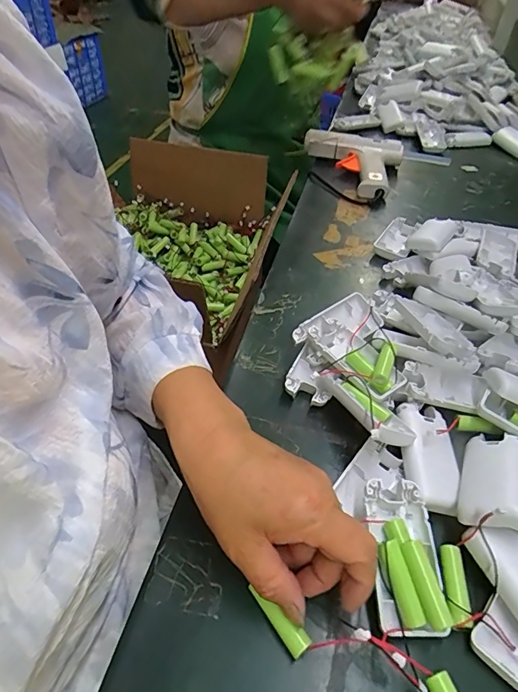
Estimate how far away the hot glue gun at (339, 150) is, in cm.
74.4
